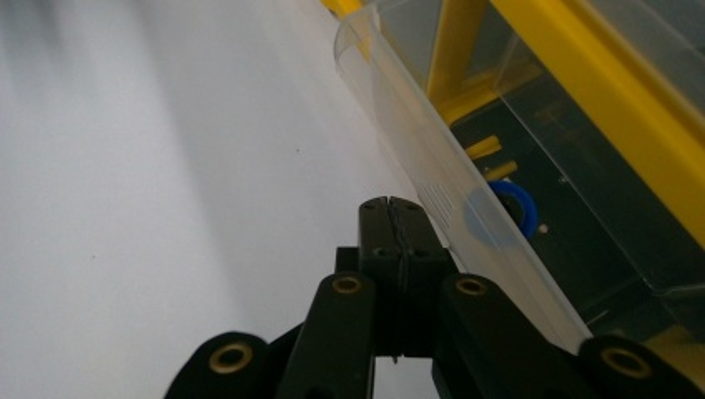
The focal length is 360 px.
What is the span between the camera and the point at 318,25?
235 mm

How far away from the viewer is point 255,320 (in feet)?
0.579

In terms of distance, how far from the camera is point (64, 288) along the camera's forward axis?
7.49 inches

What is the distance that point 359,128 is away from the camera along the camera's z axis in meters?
0.207

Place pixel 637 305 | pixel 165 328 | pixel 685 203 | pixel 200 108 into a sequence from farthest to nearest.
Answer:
pixel 200 108 > pixel 165 328 > pixel 637 305 > pixel 685 203

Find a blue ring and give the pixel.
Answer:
[507,206]

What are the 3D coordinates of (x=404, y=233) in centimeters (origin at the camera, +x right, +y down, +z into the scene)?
(1.3, 0.8, 8.9)

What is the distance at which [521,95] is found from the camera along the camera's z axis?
0.580ft

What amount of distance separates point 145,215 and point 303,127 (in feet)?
0.332

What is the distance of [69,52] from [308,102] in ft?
0.578

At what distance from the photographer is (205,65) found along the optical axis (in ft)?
0.760

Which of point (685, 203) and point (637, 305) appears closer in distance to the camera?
point (685, 203)

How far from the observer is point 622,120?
0.072 meters

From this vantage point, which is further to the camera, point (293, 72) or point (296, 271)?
point (293, 72)

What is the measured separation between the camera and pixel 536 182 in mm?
174

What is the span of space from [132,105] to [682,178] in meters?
0.262

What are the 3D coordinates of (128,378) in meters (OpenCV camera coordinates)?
(-0.107, 0.086, 0.173)

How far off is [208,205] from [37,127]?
0.133 meters

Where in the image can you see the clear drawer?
[431,192]
